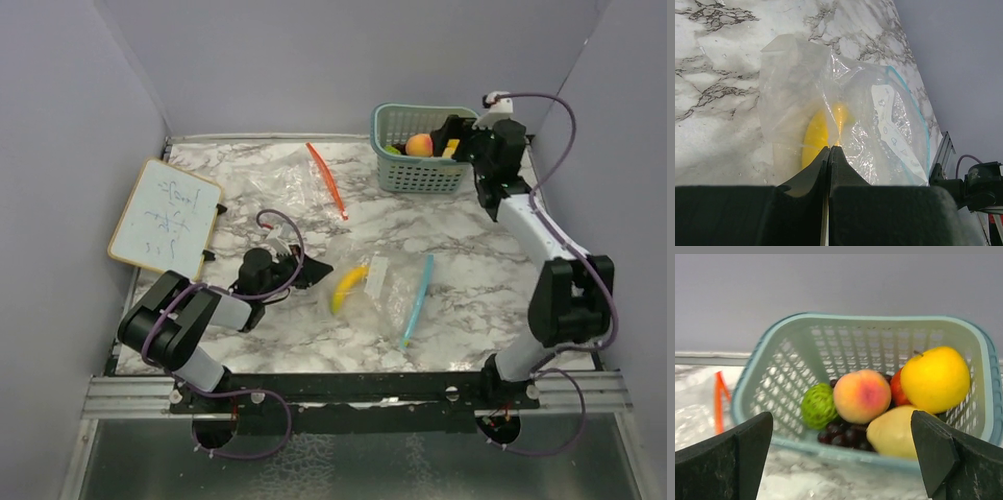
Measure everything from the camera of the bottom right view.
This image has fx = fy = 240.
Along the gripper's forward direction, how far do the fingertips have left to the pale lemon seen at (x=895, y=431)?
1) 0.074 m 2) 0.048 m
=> 2
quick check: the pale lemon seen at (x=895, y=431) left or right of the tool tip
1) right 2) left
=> 1
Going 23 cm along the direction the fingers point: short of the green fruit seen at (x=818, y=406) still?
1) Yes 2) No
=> 2
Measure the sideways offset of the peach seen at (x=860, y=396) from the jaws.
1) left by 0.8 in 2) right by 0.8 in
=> 2
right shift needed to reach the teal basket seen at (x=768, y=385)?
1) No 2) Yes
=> 1
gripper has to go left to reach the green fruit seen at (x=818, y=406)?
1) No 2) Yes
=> 2
